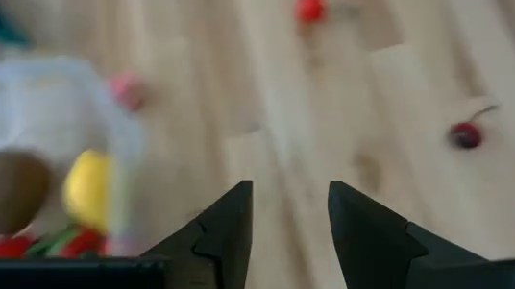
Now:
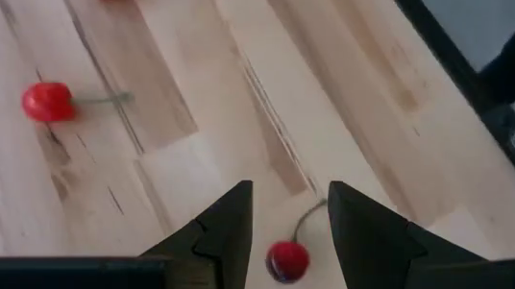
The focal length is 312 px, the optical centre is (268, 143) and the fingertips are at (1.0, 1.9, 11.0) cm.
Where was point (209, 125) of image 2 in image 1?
[414, 39]
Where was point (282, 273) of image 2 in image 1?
[459, 143]
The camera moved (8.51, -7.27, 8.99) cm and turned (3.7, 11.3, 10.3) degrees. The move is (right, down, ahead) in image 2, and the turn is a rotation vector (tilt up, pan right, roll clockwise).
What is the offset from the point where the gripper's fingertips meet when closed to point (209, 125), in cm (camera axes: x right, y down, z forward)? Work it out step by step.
Match in image 1: (414, 39)
Lens distortion: small
Corrected for the turn = (414, 39) rotated by (-3.7, -11.3, -10.3) degrees = (326, 49)
Parallax in x = 326 - 209 = 117 px
Pixels from centre = 326 - 268 = 58 px
Depth = (focal length × move right - pixels from centre × move ahead) / parallax = (312 × 8.51 - 58 × 8.99) / 117 = (2655.12 - 521.42) / 117 = 2133.7 / 117 = 18.2 cm
Right of the camera = (x - centre x) × depth / focal length = (209 - 268) × 18.2 / 312 = -3.4 cm
Down from the camera = (y - centre y) × depth / focal length = (125 - 143) × 18.2 / 312 = -1.0 cm
Offset = (right, down, depth) - fingertips = (-3.4, -1.0, 18.2) - (1.0, 1.9, 11.0) = (-4.4, -2.9, 7.2) cm
Is that point where the fingertips would close? no
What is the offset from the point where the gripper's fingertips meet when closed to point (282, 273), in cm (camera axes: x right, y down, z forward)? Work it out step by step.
Match in image 1: (459, 143)
Lens distortion: small
Corrected for the turn = (459, 143) rotated by (-3.7, -11.3, -10.3) degrees = (382, 136)
Parallax in y = 136 - 273 = -137 px
Pixels from centre = 136 - 143 = -7 px
Depth = (focal length × move down - pixels from centre × move ahead) / parallax = (312 × (-7.27) - (-7) × 8.99) / (-137) = (-2268.24 - (-62.93)) / (-137) = -2205.31 / (-137) = 16.1 cm
Right of the camera = (x - centre x) × depth / focal length = (282 - 268) × 16.1 / 312 = 0.7 cm
Down from the camera = (y - centre y) × depth / focal length = (273 - 143) × 16.1 / 312 = 6.7 cm
Offset = (right, down, depth) - fingertips = (0.7, 6.7, 16.1) - (1.0, 1.9, 11.0) = (-0.3, 4.8, 5.1) cm
Is that point where the fingertips would close? no
